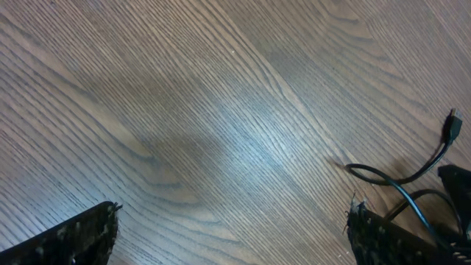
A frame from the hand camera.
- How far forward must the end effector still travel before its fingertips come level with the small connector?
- Approximately 21.1 centimeters
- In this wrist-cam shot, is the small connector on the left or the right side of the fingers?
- Right
